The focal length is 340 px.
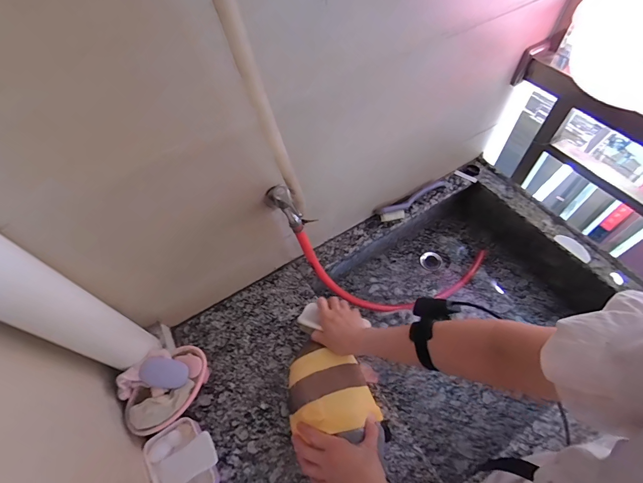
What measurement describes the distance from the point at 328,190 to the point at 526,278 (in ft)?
2.083

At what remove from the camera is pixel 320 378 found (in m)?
0.600

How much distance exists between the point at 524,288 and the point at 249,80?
0.897m

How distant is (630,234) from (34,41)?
3.507 feet

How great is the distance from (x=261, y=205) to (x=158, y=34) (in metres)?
0.292

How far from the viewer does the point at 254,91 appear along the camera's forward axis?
0.334 meters

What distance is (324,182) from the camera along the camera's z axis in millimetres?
1120

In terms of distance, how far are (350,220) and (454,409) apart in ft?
2.154

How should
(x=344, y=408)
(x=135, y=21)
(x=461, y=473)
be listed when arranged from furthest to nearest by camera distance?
(x=461, y=473), (x=344, y=408), (x=135, y=21)

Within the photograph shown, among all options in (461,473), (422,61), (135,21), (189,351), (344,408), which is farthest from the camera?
(422,61)

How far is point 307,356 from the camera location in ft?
2.061

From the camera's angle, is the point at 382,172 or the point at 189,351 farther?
the point at 382,172

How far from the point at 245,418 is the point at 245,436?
30 mm

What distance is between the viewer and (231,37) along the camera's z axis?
0.943ft

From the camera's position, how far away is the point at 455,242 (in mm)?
1014

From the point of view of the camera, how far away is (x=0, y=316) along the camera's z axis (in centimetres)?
38.4

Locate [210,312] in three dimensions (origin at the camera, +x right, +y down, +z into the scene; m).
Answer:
(-0.245, 0.158, 0.755)

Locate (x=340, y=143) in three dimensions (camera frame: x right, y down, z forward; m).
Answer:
(0.059, -0.298, 1.038)

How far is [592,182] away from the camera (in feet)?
2.461

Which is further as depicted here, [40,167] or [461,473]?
[461,473]

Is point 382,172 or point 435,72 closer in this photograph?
point 435,72

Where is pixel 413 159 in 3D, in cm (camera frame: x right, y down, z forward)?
(28.4, -25.1, 105.2)

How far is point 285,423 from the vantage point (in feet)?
2.056
